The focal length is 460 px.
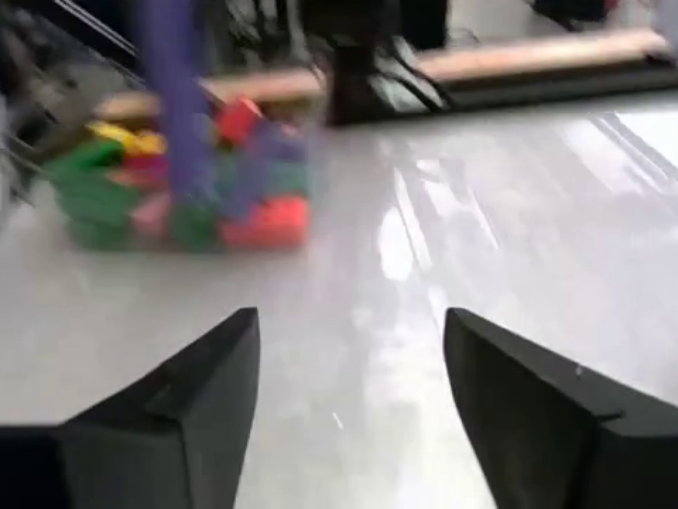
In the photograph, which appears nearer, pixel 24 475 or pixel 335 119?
pixel 24 475

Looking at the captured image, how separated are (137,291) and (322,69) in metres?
0.29

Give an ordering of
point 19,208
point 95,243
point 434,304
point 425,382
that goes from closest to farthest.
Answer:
point 425,382 < point 434,304 < point 95,243 < point 19,208

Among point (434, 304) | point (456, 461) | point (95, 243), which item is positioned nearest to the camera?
point (456, 461)

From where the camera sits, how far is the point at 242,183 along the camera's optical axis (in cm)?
34.6

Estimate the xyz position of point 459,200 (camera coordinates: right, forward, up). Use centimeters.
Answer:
(10.2, 39.8, 4.6)

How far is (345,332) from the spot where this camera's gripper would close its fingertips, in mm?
192

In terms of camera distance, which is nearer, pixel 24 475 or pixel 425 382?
pixel 24 475

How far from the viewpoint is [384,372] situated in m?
0.27

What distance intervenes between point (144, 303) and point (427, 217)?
0.23m

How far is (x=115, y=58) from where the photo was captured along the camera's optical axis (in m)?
0.41

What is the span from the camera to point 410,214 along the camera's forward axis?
1.272 ft

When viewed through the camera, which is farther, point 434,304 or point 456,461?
point 434,304

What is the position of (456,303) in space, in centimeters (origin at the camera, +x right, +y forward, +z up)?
(7.8, 31.1, -3.2)

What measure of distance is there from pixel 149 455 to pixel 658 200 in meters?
0.43

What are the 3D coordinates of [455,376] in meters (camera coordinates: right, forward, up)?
(0.024, 0.098, -0.026)

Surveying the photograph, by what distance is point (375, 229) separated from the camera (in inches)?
14.82

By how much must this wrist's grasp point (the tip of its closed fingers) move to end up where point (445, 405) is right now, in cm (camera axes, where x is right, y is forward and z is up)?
(5.6, 14.6, -6.4)

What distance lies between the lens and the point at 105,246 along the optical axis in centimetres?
37.4

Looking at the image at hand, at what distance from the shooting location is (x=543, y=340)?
0.934 feet

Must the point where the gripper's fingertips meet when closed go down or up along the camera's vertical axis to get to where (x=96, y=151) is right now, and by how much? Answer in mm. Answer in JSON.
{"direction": "up", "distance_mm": 107}

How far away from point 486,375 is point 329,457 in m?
0.18

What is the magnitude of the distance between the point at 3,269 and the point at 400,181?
35.6cm

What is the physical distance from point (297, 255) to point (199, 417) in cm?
29.5

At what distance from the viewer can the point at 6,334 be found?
314mm

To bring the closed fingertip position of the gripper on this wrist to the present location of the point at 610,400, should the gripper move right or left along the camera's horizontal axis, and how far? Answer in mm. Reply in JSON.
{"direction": "right", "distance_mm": 35}

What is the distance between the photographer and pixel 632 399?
67 mm
